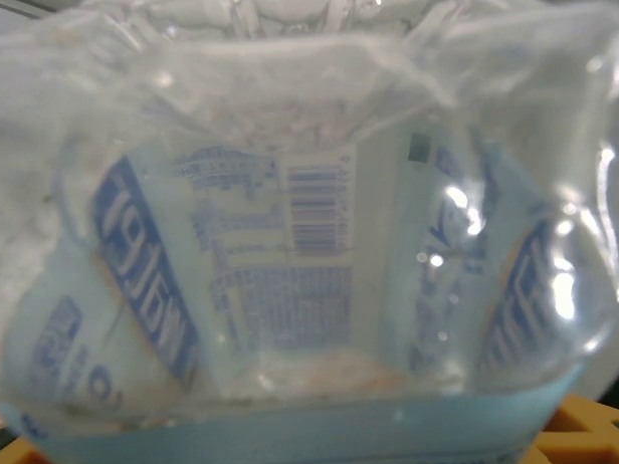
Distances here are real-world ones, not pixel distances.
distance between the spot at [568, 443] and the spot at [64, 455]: 7.5cm.
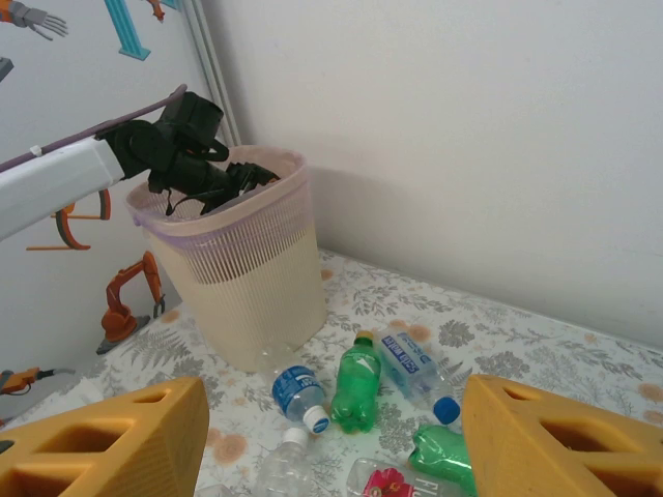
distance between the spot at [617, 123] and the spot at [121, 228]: 86.2cm.
